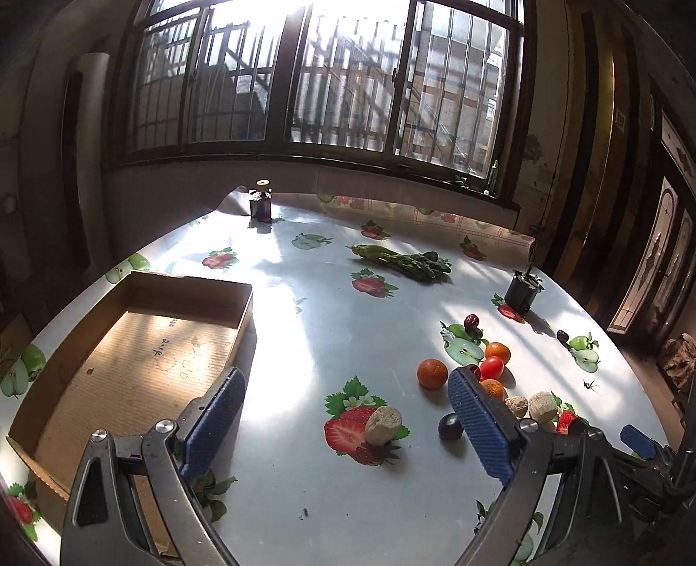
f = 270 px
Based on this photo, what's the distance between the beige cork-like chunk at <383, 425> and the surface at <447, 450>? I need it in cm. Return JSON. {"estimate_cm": 7.3}
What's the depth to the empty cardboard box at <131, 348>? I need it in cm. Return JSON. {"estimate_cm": 22.3}
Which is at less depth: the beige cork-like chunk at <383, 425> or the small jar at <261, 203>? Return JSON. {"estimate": "beige cork-like chunk"}
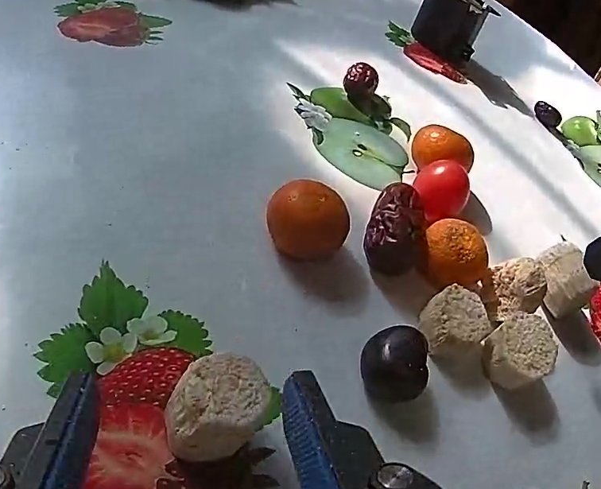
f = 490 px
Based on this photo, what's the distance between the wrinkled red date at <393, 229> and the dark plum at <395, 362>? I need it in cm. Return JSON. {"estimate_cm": 5.7}
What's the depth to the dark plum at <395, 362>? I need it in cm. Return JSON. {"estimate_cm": 15.8}
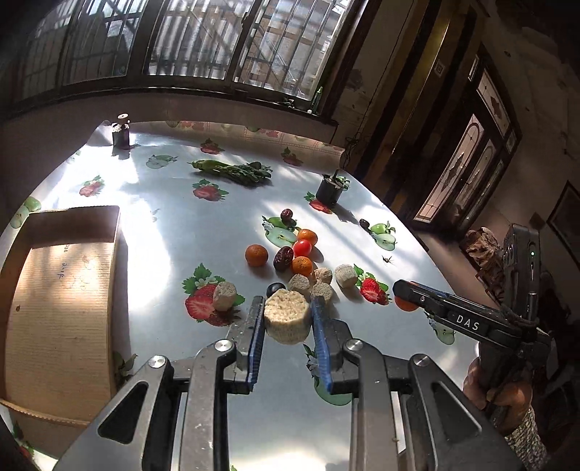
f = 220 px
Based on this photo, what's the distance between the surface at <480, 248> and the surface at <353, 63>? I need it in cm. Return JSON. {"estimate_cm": 320.7}
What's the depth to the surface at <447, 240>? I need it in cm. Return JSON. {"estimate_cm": 292.8}
